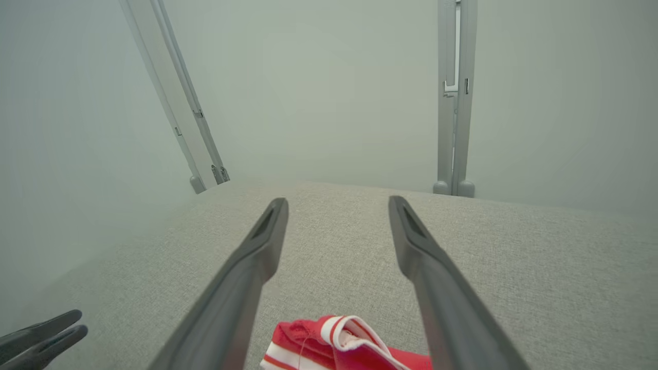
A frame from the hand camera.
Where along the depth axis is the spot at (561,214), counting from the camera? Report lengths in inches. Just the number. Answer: 13.3
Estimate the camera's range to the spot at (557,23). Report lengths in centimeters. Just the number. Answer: 45.5
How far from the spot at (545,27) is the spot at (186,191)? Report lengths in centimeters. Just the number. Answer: 122.9
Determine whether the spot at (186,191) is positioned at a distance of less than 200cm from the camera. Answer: yes
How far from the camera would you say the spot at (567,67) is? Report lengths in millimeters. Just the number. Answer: 480
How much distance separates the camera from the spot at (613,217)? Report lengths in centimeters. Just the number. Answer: 31.4
